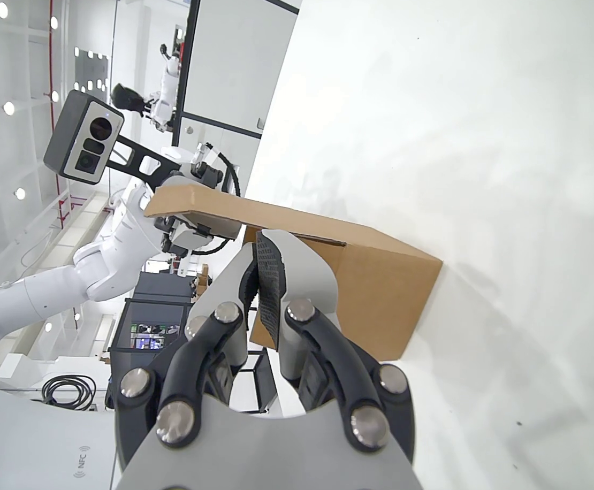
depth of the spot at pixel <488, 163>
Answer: 15.2 centimeters
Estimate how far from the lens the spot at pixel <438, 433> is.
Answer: 15.1 centimeters
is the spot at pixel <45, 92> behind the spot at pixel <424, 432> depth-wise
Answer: yes
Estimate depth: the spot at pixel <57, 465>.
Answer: 25.9 centimeters
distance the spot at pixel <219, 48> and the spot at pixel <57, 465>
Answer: 92.6 centimeters
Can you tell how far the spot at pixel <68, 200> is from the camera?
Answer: 524.8 centimeters
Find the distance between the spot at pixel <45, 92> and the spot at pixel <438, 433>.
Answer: 743.9 centimeters
